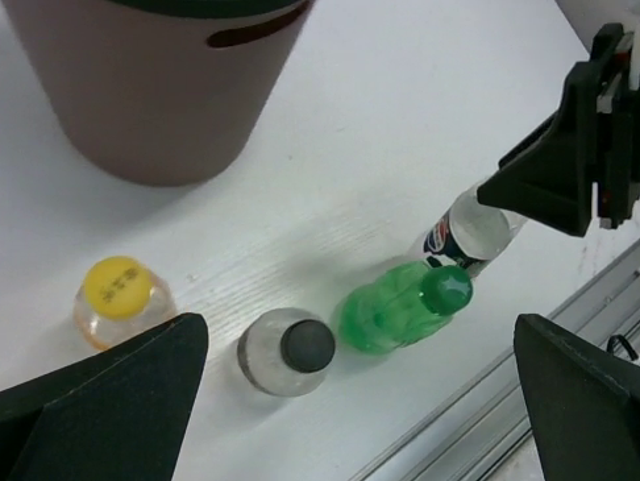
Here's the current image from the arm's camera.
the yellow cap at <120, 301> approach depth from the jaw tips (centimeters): 6.9
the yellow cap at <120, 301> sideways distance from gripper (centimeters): left by 12.4
